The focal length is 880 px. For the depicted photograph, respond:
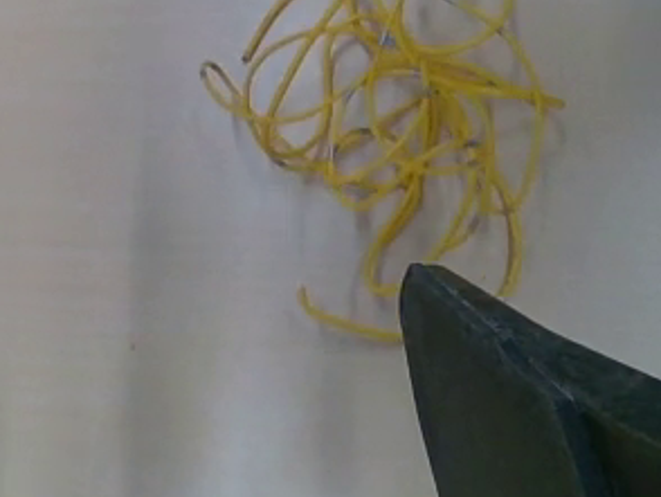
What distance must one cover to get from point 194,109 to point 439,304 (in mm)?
118

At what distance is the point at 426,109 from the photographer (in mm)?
225

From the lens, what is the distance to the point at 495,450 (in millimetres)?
113

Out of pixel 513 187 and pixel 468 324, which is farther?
pixel 513 187

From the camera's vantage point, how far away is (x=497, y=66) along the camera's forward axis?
0.735 ft

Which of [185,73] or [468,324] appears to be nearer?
[468,324]

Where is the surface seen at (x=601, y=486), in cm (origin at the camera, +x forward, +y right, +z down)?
(8.4, 2.4, 2.1)

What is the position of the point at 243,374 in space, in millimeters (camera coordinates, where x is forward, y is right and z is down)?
(226, -23, 32)

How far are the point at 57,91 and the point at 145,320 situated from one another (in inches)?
2.74

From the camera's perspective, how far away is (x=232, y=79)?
9.15 inches

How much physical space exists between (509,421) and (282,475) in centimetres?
12.5

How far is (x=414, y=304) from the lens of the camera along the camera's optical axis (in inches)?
6.05

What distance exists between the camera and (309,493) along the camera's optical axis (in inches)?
8.74

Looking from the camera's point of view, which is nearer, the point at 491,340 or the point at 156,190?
the point at 491,340

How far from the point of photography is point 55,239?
0.235 m

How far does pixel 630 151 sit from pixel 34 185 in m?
0.154

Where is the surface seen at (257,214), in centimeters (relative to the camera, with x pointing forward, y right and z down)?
(22.9, -1.9, -0.9)

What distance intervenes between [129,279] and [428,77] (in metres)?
0.094

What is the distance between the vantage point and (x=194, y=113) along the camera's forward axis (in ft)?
0.764

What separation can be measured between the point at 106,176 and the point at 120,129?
0.014 metres

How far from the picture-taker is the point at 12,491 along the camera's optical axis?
23.1cm
